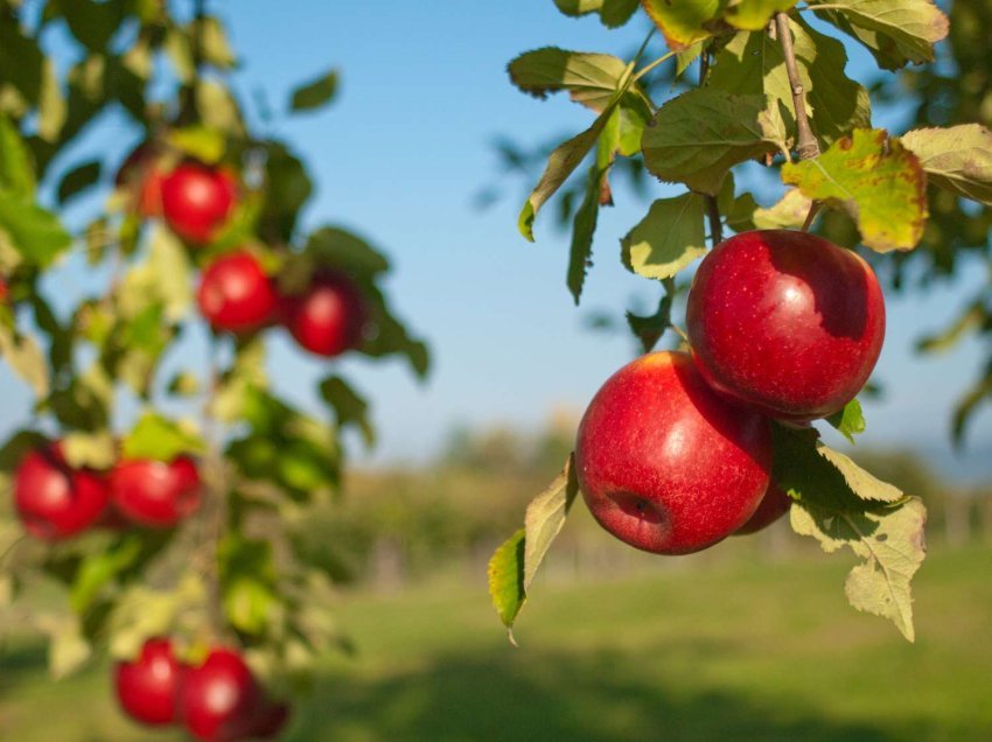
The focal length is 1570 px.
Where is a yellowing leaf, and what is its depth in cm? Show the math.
Position in the image: (868, 187)
Endpoints: (787, 162), (924, 221)
Size in the image = √((924 − 787)² + (221 − 162)²) = 149 px
Real size ≈ 4.9 cm
Depth = focal length × real size / size in the image = 1570 × 4.9 / 149 = 51.6 cm
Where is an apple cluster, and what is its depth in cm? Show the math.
Position in the image: (729, 391)
Endpoints: (613, 533), (846, 251)
Size in the image = √((846 − 613)² + (533 − 251)²) = 366 px
Real size ≈ 14.3 cm
Depth = focal length × real size / size in the image = 1570 × 14.3 / 366 = 61.3 cm
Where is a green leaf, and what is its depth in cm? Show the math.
Position in the image: (854, 522)
Endpoints: (780, 426), (913, 638)
Size in the image = √((913 − 780)² + (638 − 426)²) = 250 px
Real size ≈ 9.7 cm
Depth = focal length × real size / size in the image = 1570 × 9.7 / 250 = 60.9 cm
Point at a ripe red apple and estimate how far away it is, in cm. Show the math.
Position in the image: (669, 457)
Endpoints: (603, 385), (734, 530)
Size in the image = √((734 − 603)² + (530 − 385)²) = 195 px
Real size ≈ 7.7 cm
Depth = focal length × real size / size in the image = 1570 × 7.7 / 195 = 62.0 cm
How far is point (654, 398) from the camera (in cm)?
62.4
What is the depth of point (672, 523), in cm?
62.5
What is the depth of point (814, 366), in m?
0.575
